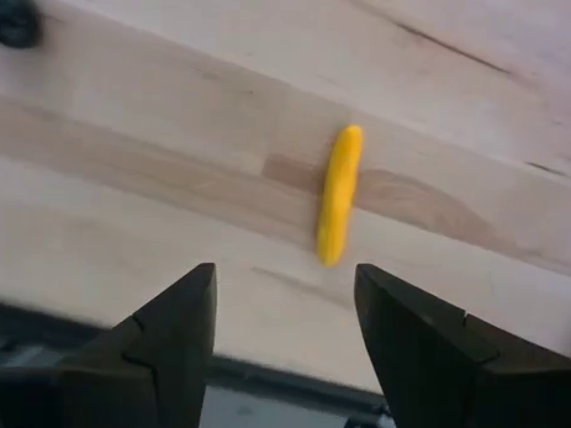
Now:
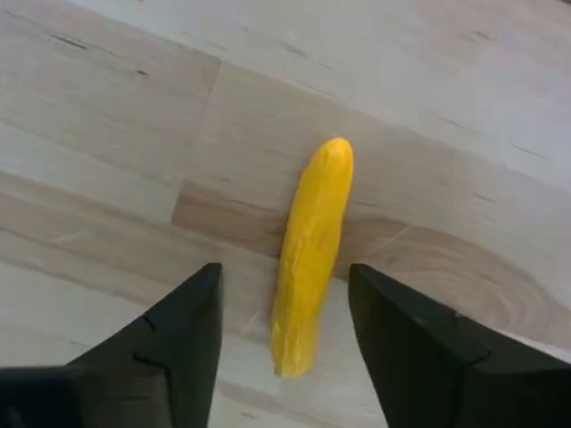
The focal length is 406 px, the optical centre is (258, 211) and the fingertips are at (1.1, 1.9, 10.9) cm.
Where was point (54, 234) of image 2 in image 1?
[193, 184]
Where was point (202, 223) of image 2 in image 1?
[278, 175]
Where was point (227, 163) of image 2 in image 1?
[292, 141]
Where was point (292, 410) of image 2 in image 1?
[327, 296]
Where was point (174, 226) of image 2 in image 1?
[262, 177]
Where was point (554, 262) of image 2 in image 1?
[477, 196]
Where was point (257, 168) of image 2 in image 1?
[308, 143]
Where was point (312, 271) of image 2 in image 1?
[341, 205]
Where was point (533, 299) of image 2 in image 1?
[464, 216]
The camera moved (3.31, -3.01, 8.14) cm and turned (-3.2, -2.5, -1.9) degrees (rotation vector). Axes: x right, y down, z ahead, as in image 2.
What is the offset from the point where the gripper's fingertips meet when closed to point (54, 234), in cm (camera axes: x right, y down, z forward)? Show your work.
Same point in image 1: (193, 184)
Lens distortion: small
Corrected for the turn = (193, 184) rotated by (3.2, 2.5, 1.9) degrees = (212, 159)
Parallax in x = 212 - 54 = 158 px
Pixels from centre = 212 - 258 = -46 px
Depth = (focal length * move right - pixels from centre * move ahead) / parallax = (406 * 3.31 - (-46) * 8.14) / 158 = (1343.86 - (-374.44)) / 158 = 1718.3 / 158 = 10.9 cm
Right of the camera = (x - centre x) * depth / focal length = (54 - 258) * 10.9 / 406 = -5.5 cm
Down from the camera = (y - centre y) * depth / focal length = (234 - 211) * 10.9 / 406 = 0.6 cm
Offset = (right, down, depth) - fingertips = (-5.5, 0.6, 10.9) - (1.1, 1.9, 10.9) = (-6.6, -1.3, 0.0) cm
Between the fingers? no
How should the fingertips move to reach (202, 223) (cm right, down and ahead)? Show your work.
Same point in image 1: (278, 175)
Lens distortion: small
Corrected for the turn = (278, 175) rotated by (3.2, 2.5, 1.9) degrees = (298, 153)
Parallax in x = 298 - 202 = 96 px
Pixels from centre = 298 - 258 = 40 px
Depth = (focal length * move right - pixels from centre * move ahead) / parallax = (406 * 3.31 - 40 * 8.14) / 96 = (1343.86 - 325.6) / 96 = 1018.26 / 96 = 10.6 cm
Right of the camera = (x - centre x) * depth / focal length = (202 - 258) * 10.6 / 406 = -1.5 cm
Down from the camera = (y - centre y) * depth / focal length = (223 - 211) * 10.6 / 406 = 0.3 cm
Offset = (right, down, depth) - fingertips = (-1.5, 0.3, 10.6) - (1.1, 1.9, 10.9) = (-2.6, -1.6, -0.3) cm
Between the fingers? maybe
